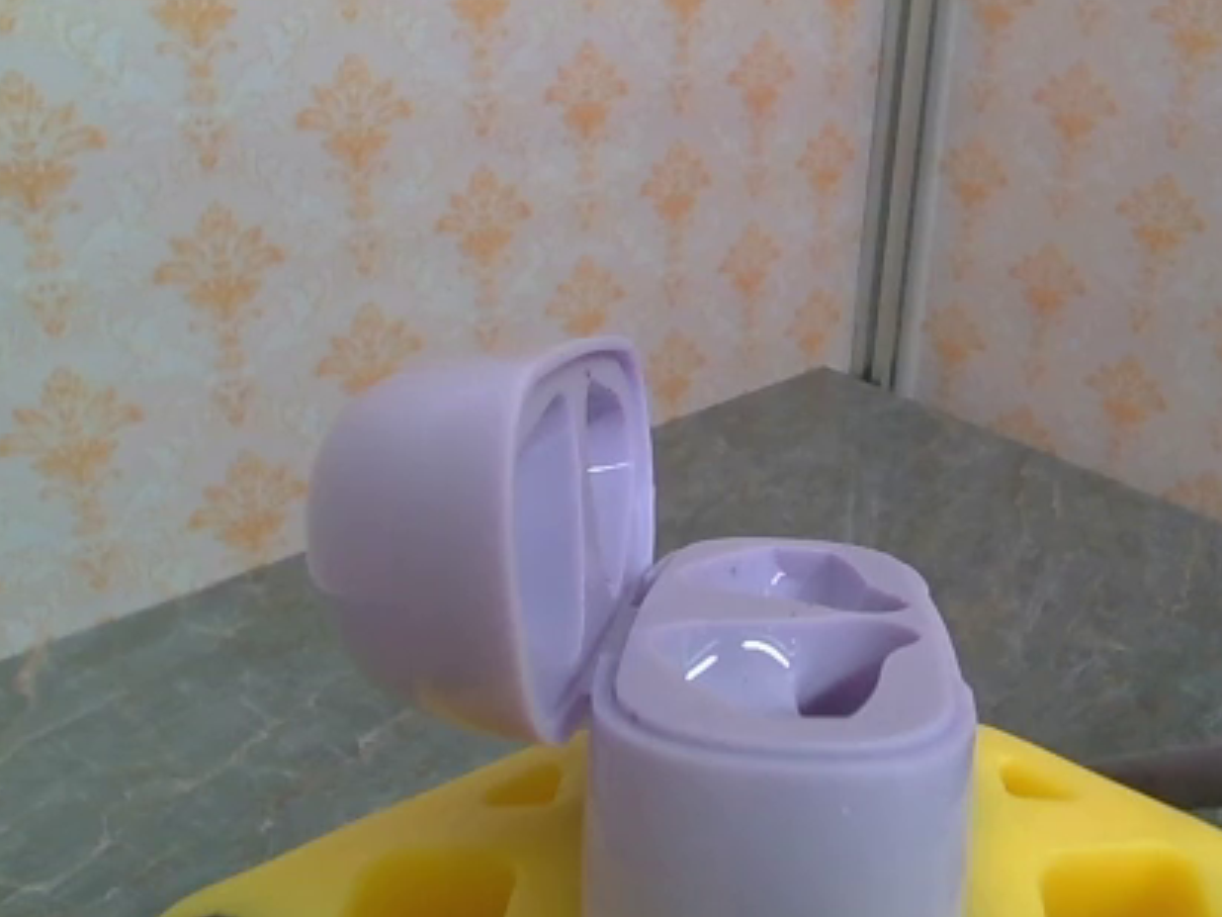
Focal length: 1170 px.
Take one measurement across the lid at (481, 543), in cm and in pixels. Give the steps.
Physical size ≈ 2.2 cm
Endpoints: (481, 360), (481, 728)
Apparent size = 728 - 360 = 368 px
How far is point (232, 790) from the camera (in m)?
0.45
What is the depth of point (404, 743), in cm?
47.7
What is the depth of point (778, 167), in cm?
79.5
